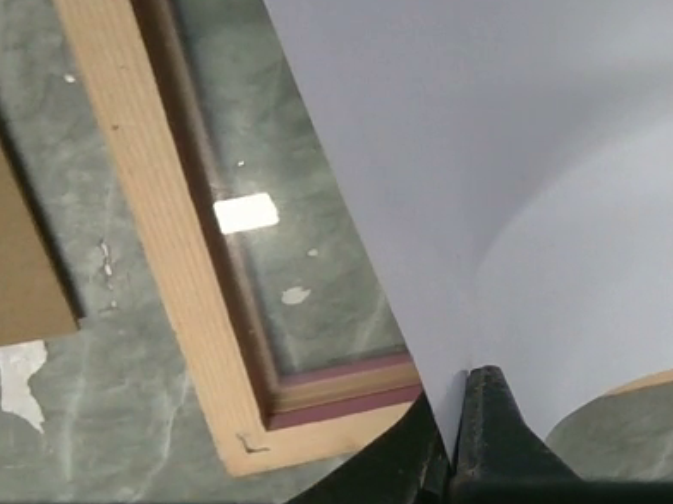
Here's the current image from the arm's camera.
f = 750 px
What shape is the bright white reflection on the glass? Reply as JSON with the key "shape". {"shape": "rectangle"}
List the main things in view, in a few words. Frame, white sheet, brown board, black gripper, worn surface
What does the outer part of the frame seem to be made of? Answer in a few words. Light-coloured wood
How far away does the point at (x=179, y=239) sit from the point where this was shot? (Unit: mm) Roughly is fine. 202
